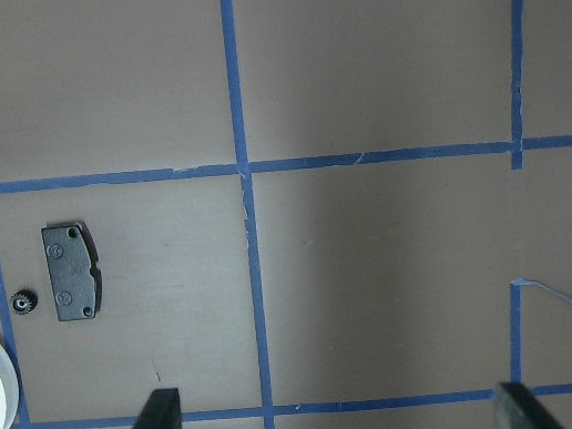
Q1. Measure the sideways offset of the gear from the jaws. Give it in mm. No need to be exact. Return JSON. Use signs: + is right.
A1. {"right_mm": -262}

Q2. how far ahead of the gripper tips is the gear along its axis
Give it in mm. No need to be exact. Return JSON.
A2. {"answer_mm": 308}

